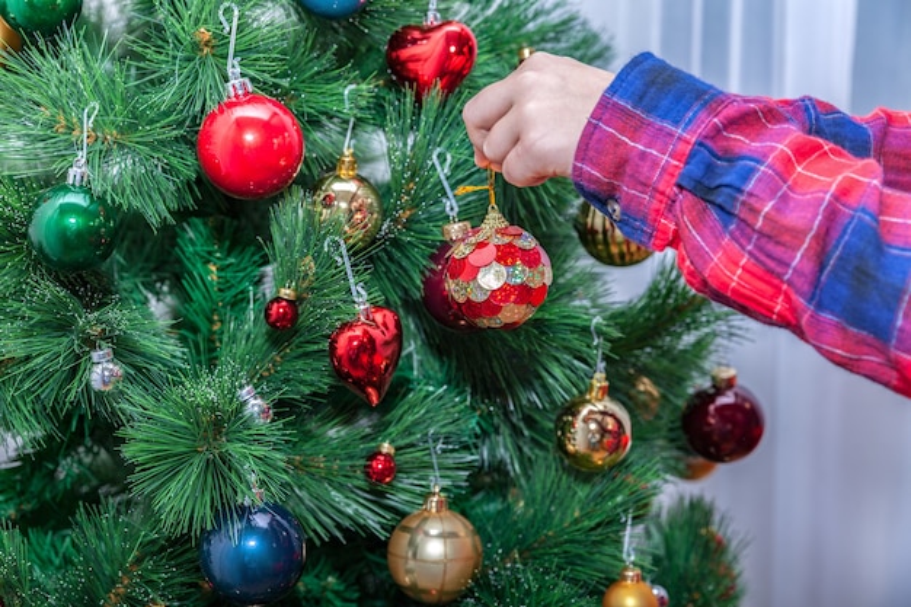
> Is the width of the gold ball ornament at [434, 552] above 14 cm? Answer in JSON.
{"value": false}
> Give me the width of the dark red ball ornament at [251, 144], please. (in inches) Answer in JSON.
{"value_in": 2.5}
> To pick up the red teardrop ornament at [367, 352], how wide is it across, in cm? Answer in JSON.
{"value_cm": 4.3}
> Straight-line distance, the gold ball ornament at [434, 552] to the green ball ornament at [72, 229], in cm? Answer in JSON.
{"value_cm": 31.2}
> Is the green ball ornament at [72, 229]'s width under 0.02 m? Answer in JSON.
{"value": false}
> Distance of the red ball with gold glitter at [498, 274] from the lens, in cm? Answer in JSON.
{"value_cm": 96.1}
